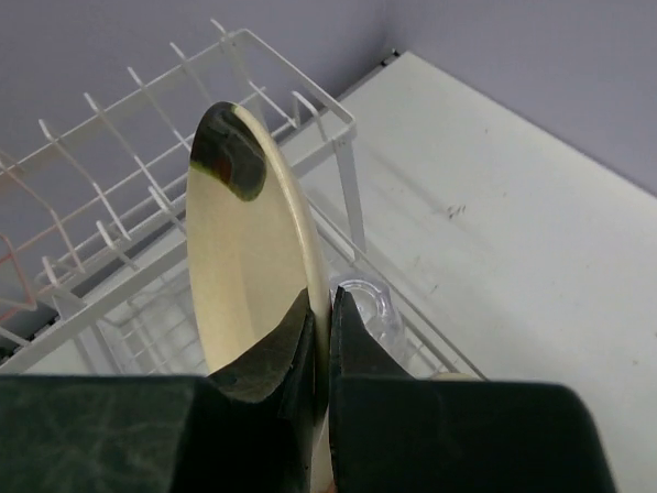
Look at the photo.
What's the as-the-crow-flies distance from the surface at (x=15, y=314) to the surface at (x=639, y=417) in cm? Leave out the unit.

71.2

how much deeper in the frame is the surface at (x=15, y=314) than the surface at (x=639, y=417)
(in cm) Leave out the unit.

15.7

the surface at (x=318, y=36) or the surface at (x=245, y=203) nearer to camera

surface at (x=245, y=203)

